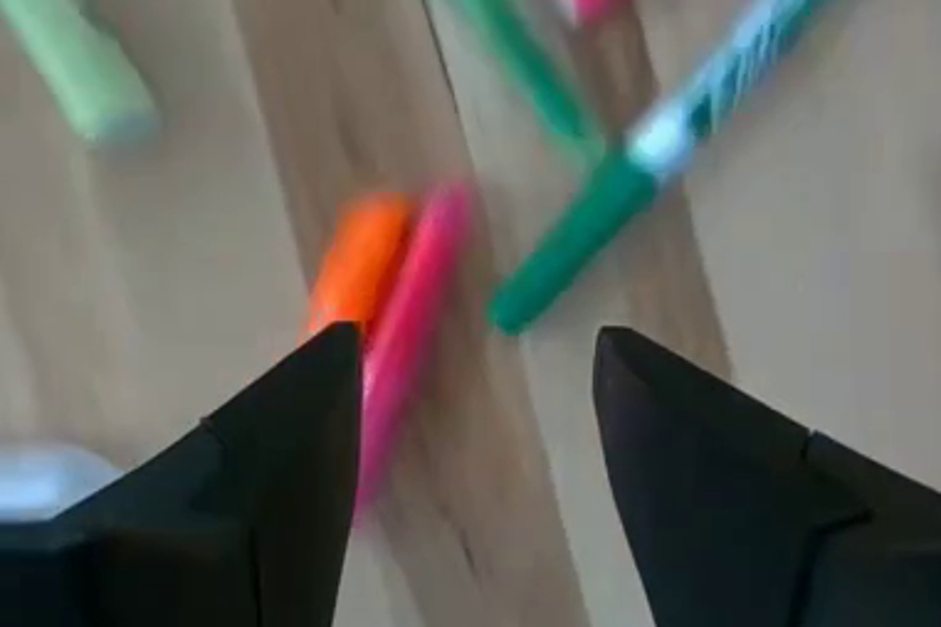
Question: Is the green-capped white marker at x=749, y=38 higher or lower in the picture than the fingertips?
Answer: Higher

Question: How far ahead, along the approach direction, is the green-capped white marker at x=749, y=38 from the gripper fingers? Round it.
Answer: 0.07 m

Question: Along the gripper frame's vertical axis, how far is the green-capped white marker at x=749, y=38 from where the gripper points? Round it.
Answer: Up by 0.04 m

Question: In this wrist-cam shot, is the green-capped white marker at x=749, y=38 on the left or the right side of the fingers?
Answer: Right

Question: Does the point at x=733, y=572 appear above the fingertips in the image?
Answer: No

